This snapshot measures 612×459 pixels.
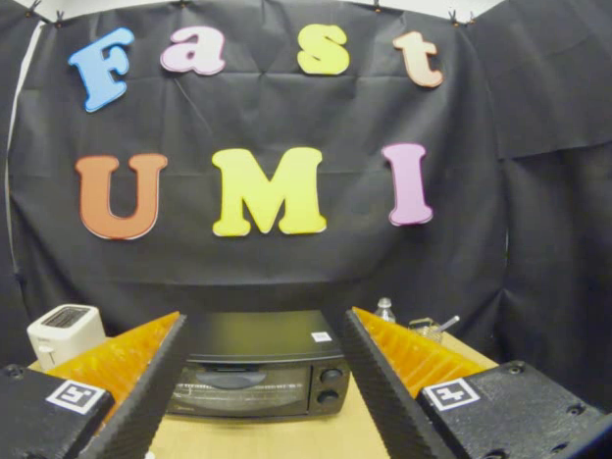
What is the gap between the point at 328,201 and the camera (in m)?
1.01

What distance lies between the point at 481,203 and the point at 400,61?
72.1cm

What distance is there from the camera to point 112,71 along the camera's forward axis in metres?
0.85

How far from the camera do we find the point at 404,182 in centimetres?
104.3

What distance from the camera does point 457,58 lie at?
1.09 metres

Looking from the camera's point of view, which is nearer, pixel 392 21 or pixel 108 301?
pixel 108 301

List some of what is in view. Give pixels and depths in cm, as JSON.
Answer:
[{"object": "boxy black metal toaster oven", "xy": [259, 370], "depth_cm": 44.7}]

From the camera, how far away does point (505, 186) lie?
1.10 m

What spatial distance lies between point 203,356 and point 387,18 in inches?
60.67

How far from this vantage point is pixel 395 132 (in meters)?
1.06

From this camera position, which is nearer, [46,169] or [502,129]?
[46,169]

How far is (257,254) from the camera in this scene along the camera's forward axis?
0.96 m

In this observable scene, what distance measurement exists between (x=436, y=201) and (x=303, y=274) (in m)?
0.56

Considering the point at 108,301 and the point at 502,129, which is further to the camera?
the point at 502,129

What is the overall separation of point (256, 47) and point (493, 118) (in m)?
1.04

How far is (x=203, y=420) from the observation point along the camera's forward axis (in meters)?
0.46

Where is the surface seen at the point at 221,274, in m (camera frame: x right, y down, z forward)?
(-0.253, 0.160, 0.929)

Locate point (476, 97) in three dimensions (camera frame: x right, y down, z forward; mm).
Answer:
(757, -610, 1100)
